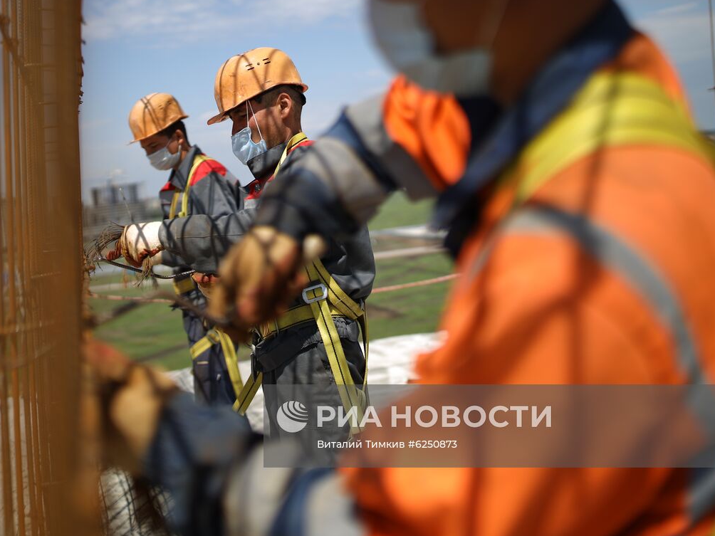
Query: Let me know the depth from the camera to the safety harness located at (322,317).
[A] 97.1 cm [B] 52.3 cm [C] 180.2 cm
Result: [C] 180.2 cm
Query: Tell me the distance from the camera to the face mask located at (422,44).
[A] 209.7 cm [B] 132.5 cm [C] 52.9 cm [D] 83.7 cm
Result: [D] 83.7 cm
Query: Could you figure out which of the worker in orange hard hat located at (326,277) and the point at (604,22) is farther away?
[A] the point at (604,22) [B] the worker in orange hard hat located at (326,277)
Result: [B] the worker in orange hard hat located at (326,277)
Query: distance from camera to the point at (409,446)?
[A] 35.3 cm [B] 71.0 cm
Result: [B] 71.0 cm
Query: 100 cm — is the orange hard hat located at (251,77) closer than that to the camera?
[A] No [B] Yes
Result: [A] No
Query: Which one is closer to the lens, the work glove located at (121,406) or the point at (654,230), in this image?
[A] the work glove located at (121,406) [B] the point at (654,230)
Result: [B] the point at (654,230)
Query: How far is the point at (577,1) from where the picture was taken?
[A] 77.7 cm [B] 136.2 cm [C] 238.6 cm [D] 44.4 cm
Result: [A] 77.7 cm
